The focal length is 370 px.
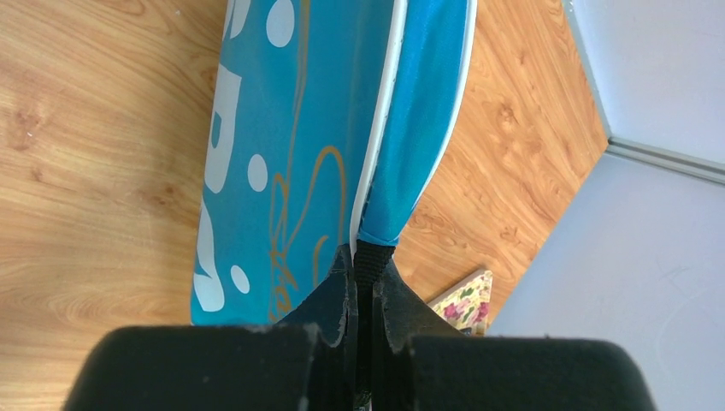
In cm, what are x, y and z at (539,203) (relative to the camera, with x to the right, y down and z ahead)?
(31.1, -1.0, 67.5)

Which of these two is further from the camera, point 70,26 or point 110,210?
point 110,210

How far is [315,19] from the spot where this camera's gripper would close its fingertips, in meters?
0.099

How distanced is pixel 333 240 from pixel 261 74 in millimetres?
103

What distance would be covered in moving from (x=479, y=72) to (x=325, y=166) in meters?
0.355

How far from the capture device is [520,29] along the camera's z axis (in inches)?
17.81

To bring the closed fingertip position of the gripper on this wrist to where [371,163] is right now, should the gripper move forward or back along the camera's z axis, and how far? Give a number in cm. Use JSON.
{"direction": "back", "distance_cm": 3.5}

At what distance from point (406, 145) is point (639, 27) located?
54.4cm

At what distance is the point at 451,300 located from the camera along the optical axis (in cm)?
62.2

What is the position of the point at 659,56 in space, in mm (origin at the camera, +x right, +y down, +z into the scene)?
(400, -211, 503)

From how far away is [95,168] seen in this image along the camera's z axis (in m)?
0.254

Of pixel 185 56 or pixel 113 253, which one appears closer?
pixel 185 56

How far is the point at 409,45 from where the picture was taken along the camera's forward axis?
10.8cm

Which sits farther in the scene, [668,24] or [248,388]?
[668,24]

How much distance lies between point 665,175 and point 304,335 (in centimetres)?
90.8

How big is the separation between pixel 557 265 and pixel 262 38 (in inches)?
30.72

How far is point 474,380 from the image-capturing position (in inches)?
1.21

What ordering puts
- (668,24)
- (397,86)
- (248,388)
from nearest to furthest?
1. (248,388)
2. (397,86)
3. (668,24)

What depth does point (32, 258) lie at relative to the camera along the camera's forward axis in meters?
0.253

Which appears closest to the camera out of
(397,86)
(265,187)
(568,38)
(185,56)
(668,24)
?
(397,86)

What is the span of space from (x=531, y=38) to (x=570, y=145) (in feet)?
0.861

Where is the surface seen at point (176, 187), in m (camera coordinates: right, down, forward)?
(-0.152, -0.017, 0.291)

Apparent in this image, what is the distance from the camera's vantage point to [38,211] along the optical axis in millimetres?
245

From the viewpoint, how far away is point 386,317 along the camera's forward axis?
79 mm

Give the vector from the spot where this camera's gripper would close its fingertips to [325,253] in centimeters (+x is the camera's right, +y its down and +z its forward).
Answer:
(-1.7, 0.1, 0.7)

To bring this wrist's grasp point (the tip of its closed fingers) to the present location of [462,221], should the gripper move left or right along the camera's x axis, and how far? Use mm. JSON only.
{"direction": "right", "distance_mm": 139}

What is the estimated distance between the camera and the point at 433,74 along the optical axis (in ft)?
0.369
